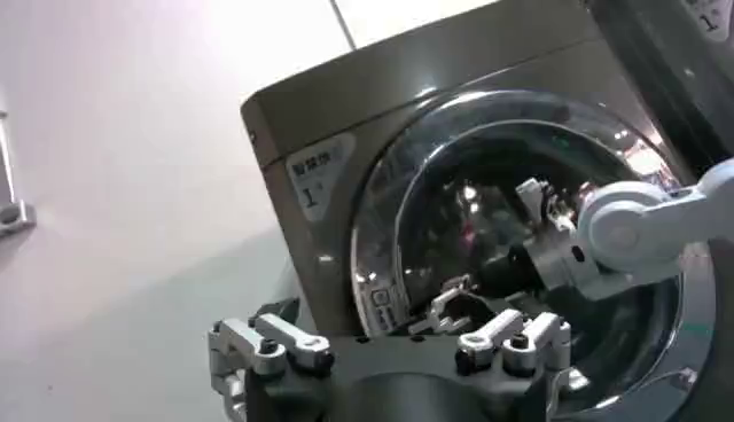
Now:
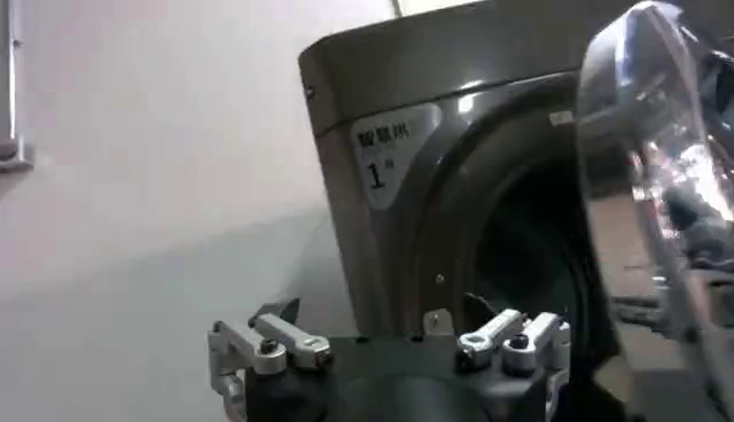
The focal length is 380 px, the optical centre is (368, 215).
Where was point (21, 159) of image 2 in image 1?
[24, 220]
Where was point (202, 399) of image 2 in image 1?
[216, 406]
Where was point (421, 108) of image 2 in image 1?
[339, 137]
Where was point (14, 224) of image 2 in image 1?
[26, 277]
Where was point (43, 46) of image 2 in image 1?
[26, 114]
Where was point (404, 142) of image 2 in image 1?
[328, 167]
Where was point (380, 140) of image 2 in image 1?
[309, 168]
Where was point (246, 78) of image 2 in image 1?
[213, 114]
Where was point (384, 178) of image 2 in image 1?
[316, 198]
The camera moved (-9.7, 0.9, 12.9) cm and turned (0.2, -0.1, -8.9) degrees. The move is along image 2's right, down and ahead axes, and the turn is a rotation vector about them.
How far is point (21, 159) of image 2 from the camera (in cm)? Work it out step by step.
Match in image 1: (24, 220)
Lens distortion: small
Corrected for the turn = (24, 220) rotated by (-0.2, 0.1, 8.9) degrees = (29, 168)
Parallax in y = 168 − 159 = 9 px, too small to triangulate
Depth by eye ≈ 111.1 cm
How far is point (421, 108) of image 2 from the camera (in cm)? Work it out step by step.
Match in image 1: (339, 137)
Lens distortion: small
Corrected for the turn = (339, 137) rotated by (-0.2, 0.1, 8.9) degrees = (352, 135)
Parallax in x = 352 − 421 = -69 px
Pixels from centre = 352 − 368 = -16 px
Depth = (focal length × move right − pixels from centre × move ahead) ÷ parallax = (380 × (-9.7) − (-16) × 12.9) ÷ (-69) = (-3686 − (-206.4)) ÷ (-69) = -3479.6 ÷ (-69) = 50.4 cm
